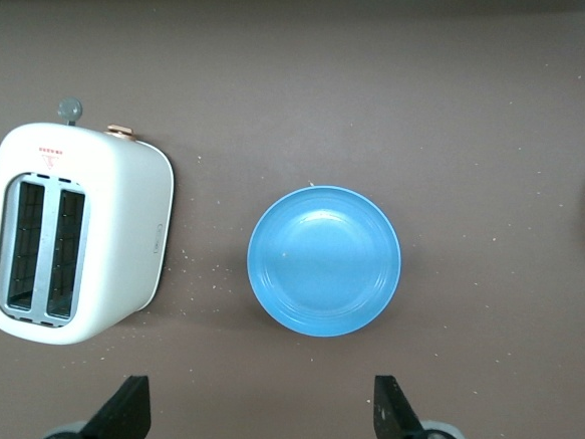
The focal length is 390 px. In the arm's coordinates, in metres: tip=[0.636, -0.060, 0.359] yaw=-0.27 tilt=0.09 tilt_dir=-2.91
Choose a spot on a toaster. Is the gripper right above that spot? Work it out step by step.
Toaster: at (81, 197)
Where the gripper would land: (301, 249)
Offset right in the image ≈ -0.215 m
Offset up in the image ≈ 0.077 m
Image right, in the arm's axes = (cos(yaw), sin(yaw)) = (cos(-0.27), sin(-0.27)) = (0.964, -0.267)
Image up, in the arm's axes = (-sin(yaw), cos(yaw)) = (0.267, 0.964)
Move = offset right · image right + offset up · image up = -0.215 · (0.964, -0.267) + 0.077 · (0.267, 0.964) = (-0.187, 0.132) m
New position = tip + move = (0.636, -0.060) + (-0.187, 0.132) = (0.449, 0.072) m
Length of the move = √((-0.187)² + 0.132²) = 0.229 m
Lined up (within 0.02 m)? 0.229 ≥ 0.02, so no
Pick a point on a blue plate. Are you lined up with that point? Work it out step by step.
Blue plate: at (322, 247)
Where the gripper would land: (301, 249)
Offset right in the image ≈ 0.028 m
Offset up in the image ≈ 0.003 m
Image right, in the arm's axes = (cos(yaw), sin(yaw)) = (cos(-0.27), sin(-0.27)) = (0.964, -0.267)
Image up, in the arm's axes = (-sin(yaw), cos(yaw)) = (0.267, 0.964)
Move = offset right · image right + offset up · image up = 0.028 · (0.964, -0.267) + 0.003 · (0.267, 0.964) = (0.028, -0.005) m
New position = tip + move = (0.636, -0.060) + (0.028, -0.005) = (0.664, -0.065) m
Length of the move = √(0.028² + (-0.005)²) = 0.028 m
Lined up (within 0.02 m)? 0.028 ≥ 0.02, so no
